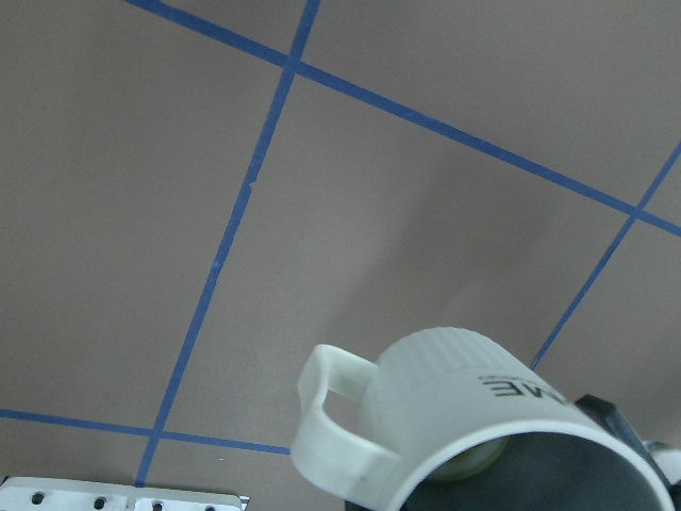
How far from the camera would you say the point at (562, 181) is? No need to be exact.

~19 in

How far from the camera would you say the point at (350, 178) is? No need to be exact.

~17 in

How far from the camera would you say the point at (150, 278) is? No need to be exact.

~17 in

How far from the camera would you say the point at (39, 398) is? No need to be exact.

~19 in

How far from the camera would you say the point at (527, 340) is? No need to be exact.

~22 in

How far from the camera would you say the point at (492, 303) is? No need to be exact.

~21 in

